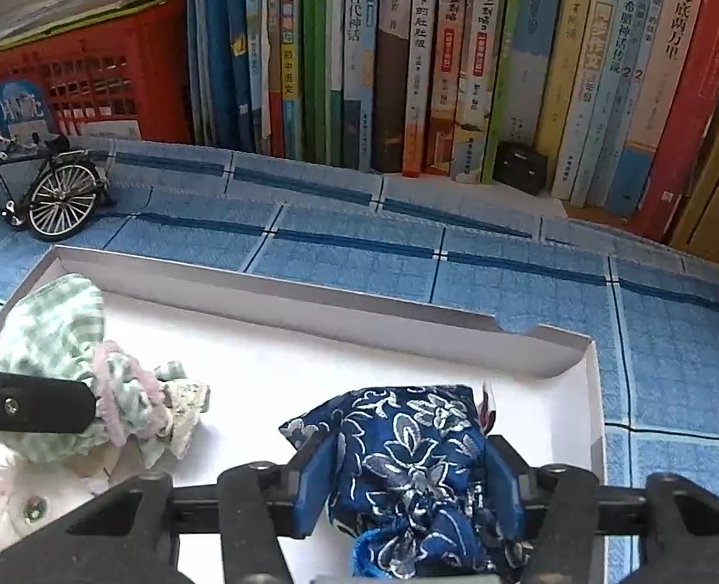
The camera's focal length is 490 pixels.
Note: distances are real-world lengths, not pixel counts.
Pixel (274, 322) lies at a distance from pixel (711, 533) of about 0.217 m.
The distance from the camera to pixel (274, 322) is 0.252 m.
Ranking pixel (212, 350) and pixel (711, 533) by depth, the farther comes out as pixel (212, 350).
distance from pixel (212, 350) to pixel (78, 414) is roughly 0.100 m
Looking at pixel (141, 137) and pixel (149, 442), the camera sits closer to pixel (149, 442).
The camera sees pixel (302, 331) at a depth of 0.250 m.
